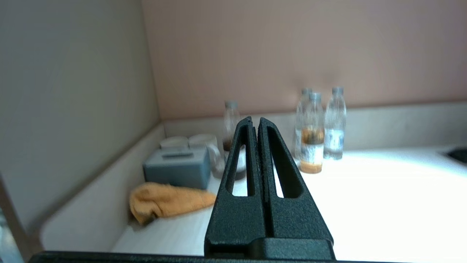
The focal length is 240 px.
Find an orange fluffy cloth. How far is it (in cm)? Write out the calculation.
Position in the image: (159, 200)
Edge pixels: (129, 207), (198, 189)
Size in the image = √((198 − 129)² + (207 − 189)²) = 71 px
True size ≈ 16.3 cm
Distance = focal length × true size ÷ size in the image = 240 × 16.3 ÷ 71 = 55.1 cm
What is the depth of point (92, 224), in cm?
41.3
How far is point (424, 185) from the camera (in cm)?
59.4
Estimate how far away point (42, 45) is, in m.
0.343
